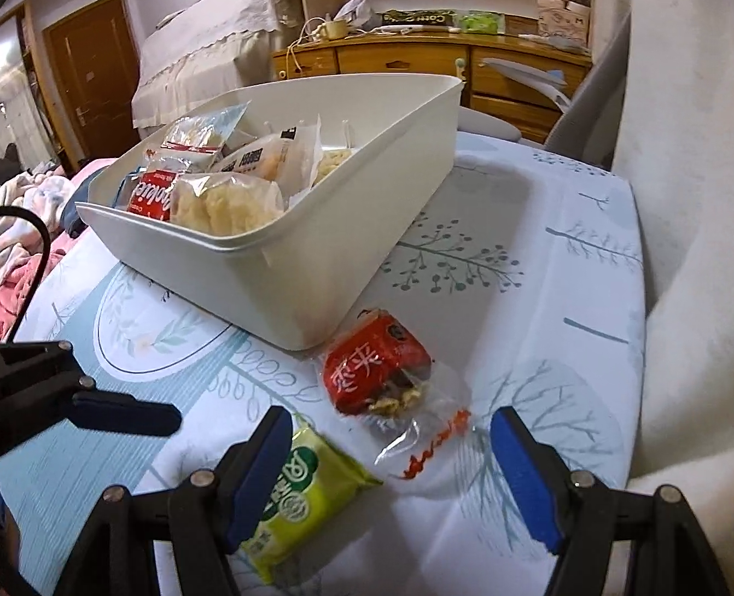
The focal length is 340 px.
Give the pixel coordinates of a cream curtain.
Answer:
[718, 218]

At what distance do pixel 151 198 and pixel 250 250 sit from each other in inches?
5.81

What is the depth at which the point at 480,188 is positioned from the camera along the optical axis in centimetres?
26.6

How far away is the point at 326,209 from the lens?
0.438 ft

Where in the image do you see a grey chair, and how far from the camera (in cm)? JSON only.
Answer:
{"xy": [581, 98], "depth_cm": 30.2}

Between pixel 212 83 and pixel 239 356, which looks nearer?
pixel 239 356

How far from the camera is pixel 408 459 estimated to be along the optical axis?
119 millimetres

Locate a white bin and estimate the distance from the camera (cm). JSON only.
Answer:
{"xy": [308, 273], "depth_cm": 13.9}

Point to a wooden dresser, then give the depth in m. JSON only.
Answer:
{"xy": [418, 55], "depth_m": 0.851}

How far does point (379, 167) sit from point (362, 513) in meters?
0.163

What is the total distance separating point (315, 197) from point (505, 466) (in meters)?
0.117

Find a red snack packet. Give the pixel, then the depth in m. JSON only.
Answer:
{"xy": [373, 372], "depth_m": 0.132}

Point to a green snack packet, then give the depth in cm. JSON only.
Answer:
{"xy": [302, 498], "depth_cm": 11.5}

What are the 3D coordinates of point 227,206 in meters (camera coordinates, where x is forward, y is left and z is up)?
(0.153, 0.069, 0.046)

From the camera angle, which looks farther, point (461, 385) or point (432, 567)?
point (461, 385)

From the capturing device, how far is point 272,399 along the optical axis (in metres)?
0.166

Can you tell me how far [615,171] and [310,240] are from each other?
1.239ft

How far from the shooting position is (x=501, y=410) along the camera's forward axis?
10.1 cm

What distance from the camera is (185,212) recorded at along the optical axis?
0.164m

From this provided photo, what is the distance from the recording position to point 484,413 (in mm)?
145

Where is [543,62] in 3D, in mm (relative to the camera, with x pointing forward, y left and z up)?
(653, -463, 661)

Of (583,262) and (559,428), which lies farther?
(583,262)

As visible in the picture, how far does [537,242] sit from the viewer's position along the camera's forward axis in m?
0.215
